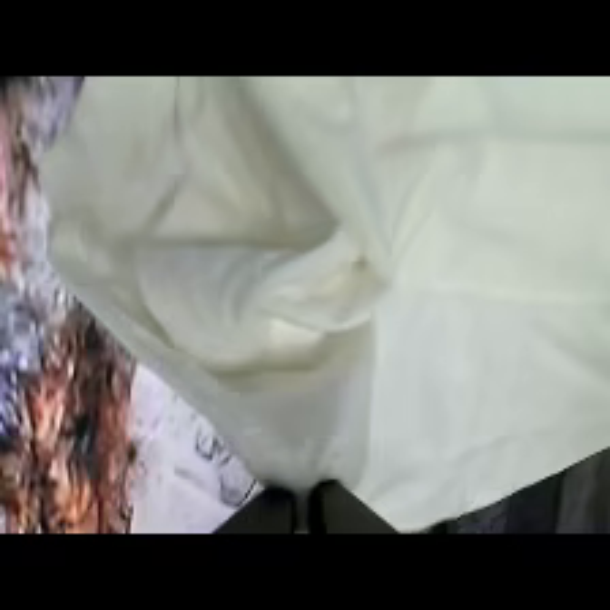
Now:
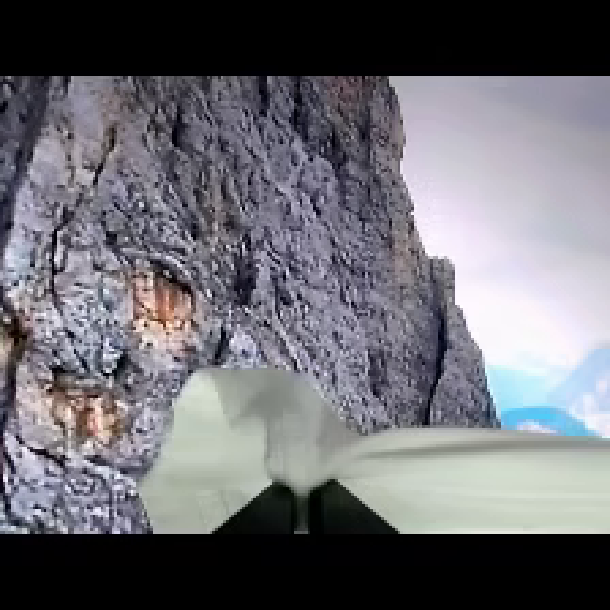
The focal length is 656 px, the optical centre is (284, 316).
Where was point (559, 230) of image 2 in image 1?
out of view
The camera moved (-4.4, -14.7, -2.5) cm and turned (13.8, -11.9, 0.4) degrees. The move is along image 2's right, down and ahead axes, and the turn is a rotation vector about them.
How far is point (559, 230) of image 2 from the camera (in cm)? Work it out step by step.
Same point in image 1: out of view, so can't triangulate
Depth by eye: about 38.4 cm
